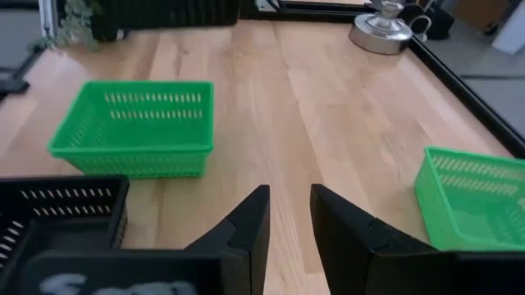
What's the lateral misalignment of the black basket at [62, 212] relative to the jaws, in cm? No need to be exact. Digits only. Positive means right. -20
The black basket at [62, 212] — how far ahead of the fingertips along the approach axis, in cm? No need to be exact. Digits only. 11
